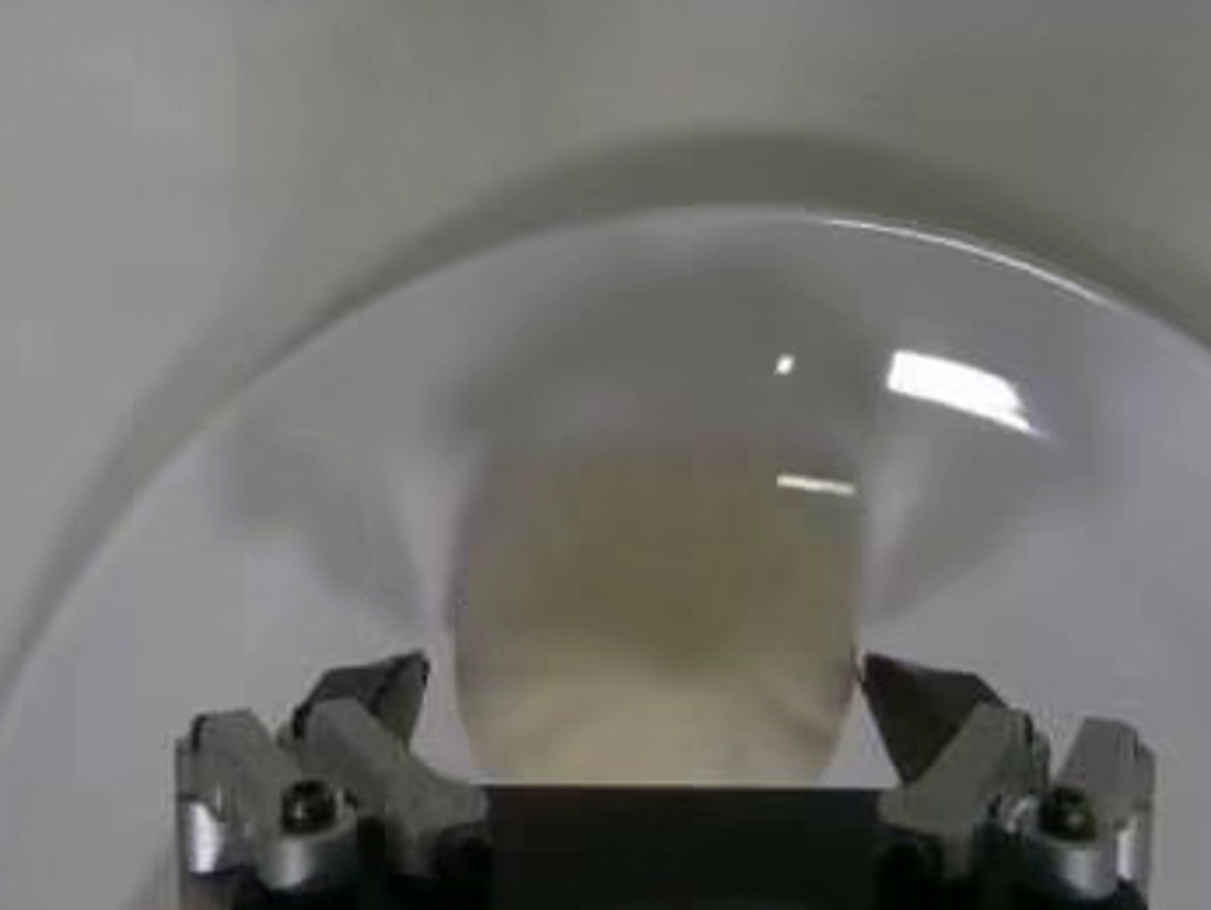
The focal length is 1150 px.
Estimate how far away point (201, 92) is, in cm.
25.1
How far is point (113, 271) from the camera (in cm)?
24.8
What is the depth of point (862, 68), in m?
0.255
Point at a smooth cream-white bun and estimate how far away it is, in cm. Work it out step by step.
Pixel: (652, 617)
Opposite edges: (449, 612), (859, 612)
Size in the image = 859 − 449 = 410 px
Physical size ≈ 8.6 cm
Distance from the camera = focal length × physical size ÷ size in the image = 1150 × 8.6 ÷ 410 = 24.1 cm
